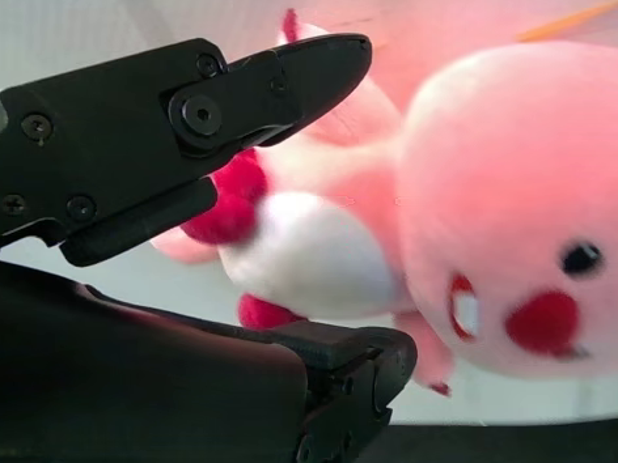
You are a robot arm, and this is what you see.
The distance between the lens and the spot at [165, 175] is 0.083 m.
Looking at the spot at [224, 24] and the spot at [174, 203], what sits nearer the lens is the spot at [174, 203].
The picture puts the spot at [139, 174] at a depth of 0.080 m.
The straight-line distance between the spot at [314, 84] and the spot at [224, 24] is 0.102 m.
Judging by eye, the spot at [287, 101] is 0.098 m from the camera.
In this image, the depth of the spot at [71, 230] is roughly 0.073 m.
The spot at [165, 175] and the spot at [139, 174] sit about 0.004 m from each other.
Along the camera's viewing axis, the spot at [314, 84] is 0.103 m out.
